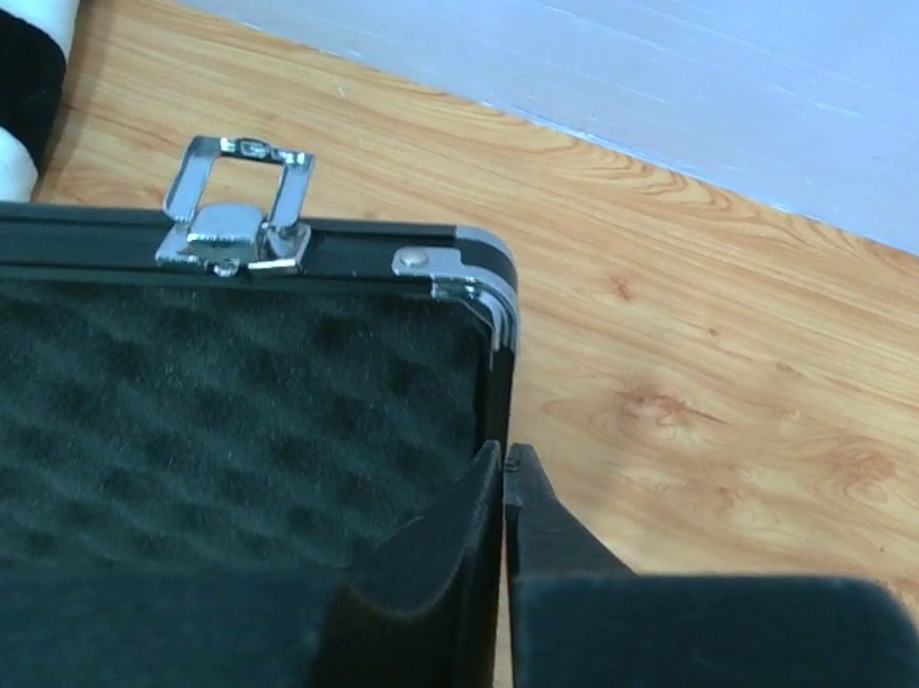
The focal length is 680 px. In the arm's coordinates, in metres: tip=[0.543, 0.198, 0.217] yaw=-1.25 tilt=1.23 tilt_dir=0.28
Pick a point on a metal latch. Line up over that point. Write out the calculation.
Metal latch: pixel (226, 238)
Spot straight below the gripper: (484, 553)
Offset right in the picture: about -0.057 m
Offset up in the picture: about 0.035 m
Picture right, in the arm's axes = (cos(yaw), sin(yaw)) = (cos(-1.25), sin(-1.25)) = (0.315, -0.949)
Picture up, in the arm's axes = (-sin(yaw), cos(yaw)) = (0.949, 0.315)
Move = offset right * picture right + offset up * picture up = -0.057 * (0.315, -0.949) + 0.035 * (0.949, 0.315) = (0.015, 0.065) m
Goal = tip + move = (0.543, 0.198) + (0.015, 0.065) = (0.558, 0.263) m
Length of the move = sqrt(0.015^2 + 0.065^2) = 0.067 m
Lined up before moving (within 0.02 m)? 0.067 >= 0.02, so no
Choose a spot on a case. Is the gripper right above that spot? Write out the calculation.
Case: pixel (193, 384)
Spot straight below the gripper: (484, 553)
Offset right in the picture: about -0.081 m
Offset up in the picture: about 0.024 m
Picture right, in the arm's axes = (cos(yaw), sin(yaw)) = (cos(-1.25), sin(-1.25)) = (0.315, -0.949)
Picture up, in the arm's axes = (-sin(yaw), cos(yaw)) = (0.949, 0.315)
Move = offset right * picture right + offset up * picture up = -0.081 * (0.315, -0.949) + 0.024 * (0.949, 0.315) = (-0.003, 0.084) m
Goal = tip + move = (0.543, 0.198) + (-0.003, 0.084) = (0.540, 0.282) m
Length of the move = sqrt((-0.003)^2 + 0.084^2) = 0.084 m
Lined up (within 0.02 m)? 0.084 >= 0.02, so no
